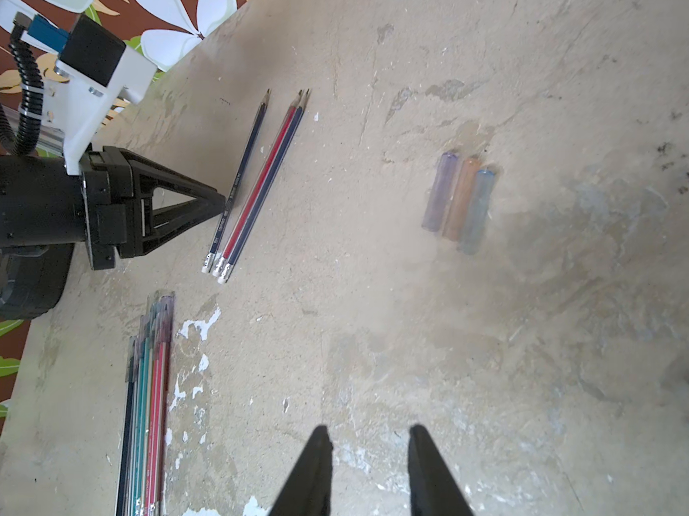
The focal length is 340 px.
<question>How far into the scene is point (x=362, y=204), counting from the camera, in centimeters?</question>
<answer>24.7 centimeters</answer>
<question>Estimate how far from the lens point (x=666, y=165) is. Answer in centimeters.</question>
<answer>14.4 centimeters</answer>
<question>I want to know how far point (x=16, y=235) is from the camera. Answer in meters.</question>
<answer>0.230 meters</answer>
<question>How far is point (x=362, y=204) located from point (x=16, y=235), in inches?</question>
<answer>8.9 inches</answer>
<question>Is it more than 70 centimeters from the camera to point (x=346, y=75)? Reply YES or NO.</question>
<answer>NO</answer>
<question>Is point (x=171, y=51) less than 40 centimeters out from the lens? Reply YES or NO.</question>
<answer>NO</answer>
